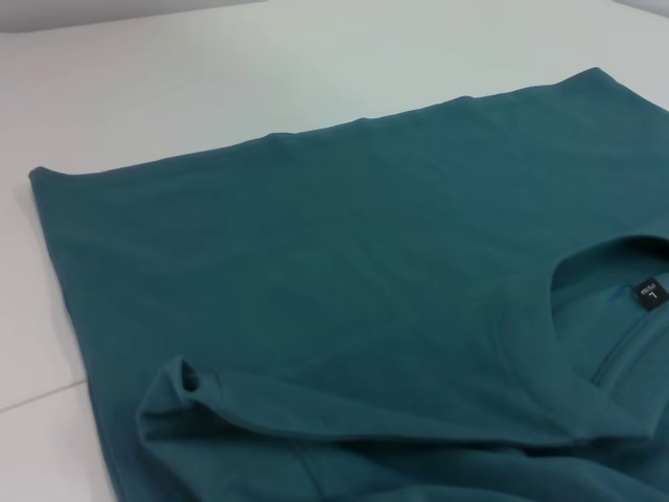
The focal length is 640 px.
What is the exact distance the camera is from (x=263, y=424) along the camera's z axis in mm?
285

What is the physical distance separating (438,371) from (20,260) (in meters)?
0.26

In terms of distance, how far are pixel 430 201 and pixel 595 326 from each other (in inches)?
5.83

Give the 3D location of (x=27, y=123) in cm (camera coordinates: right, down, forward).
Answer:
(-25.2, -11.0, 54.0)

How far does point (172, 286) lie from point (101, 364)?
0.217ft

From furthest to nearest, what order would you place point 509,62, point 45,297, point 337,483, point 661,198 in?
point 509,62
point 661,198
point 45,297
point 337,483

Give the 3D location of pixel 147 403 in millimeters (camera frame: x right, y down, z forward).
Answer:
(-82, 67, 290)

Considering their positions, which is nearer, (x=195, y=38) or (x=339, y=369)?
(x=339, y=369)

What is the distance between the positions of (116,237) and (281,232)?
10.3 cm

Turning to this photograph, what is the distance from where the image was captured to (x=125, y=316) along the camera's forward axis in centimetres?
34.4

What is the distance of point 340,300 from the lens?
358mm

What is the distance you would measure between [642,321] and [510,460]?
12.9 centimetres

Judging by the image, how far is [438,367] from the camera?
1.039ft

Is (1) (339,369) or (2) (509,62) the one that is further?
(2) (509,62)

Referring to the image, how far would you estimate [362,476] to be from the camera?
266 mm

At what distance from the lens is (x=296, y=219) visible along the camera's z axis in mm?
427

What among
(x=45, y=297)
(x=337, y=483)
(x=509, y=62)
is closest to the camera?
(x=337, y=483)

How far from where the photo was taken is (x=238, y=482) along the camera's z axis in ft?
0.86

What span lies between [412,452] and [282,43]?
0.57m

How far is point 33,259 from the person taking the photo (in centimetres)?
38.7

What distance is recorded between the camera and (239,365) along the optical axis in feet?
1.04

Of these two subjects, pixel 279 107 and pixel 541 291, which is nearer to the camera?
pixel 541 291

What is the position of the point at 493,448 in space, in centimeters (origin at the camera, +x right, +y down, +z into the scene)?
(7.2, 8.4, 28.0)
